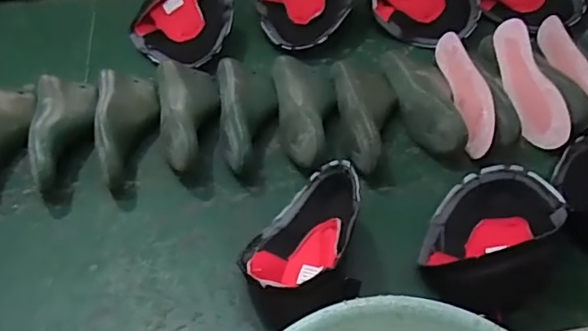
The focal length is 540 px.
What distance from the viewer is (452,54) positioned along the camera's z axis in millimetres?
841

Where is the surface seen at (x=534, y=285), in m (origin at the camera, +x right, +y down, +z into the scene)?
(0.264, 0.132, 0.596)

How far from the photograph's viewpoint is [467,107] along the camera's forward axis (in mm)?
805

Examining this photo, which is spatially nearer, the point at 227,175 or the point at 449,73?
the point at 227,175

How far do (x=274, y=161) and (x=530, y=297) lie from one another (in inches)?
14.62

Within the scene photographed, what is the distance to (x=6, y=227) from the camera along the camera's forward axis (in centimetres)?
70.1

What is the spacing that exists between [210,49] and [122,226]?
0.345 metres

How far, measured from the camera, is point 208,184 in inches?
29.49

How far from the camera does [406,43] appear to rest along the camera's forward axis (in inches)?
37.35

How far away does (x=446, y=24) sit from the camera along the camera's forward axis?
0.951m

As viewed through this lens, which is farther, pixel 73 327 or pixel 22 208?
pixel 22 208

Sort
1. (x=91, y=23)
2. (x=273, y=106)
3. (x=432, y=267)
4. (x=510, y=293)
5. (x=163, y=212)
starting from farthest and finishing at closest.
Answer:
(x=91, y=23) → (x=273, y=106) → (x=163, y=212) → (x=432, y=267) → (x=510, y=293)

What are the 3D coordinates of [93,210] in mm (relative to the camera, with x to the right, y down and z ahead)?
(-265, 59, 716)

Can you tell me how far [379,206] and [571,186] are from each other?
26.3 cm

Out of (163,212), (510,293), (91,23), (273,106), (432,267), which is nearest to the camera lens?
(510,293)

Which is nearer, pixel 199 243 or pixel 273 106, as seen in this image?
pixel 199 243

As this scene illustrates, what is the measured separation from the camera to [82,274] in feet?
2.126

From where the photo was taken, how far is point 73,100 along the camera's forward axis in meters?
0.810

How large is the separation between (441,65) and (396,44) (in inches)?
4.68

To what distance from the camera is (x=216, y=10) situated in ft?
2.980

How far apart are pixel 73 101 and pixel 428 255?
0.553 metres

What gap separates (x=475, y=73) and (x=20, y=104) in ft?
2.170

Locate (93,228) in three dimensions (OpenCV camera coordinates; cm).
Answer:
(-25.7, 8.0, 69.6)
